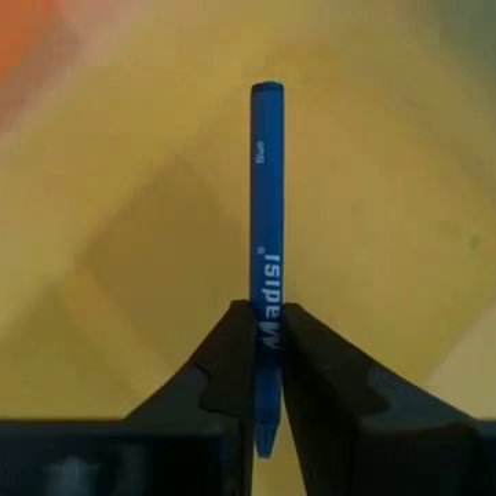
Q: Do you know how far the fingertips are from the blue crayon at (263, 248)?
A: ~1 inch
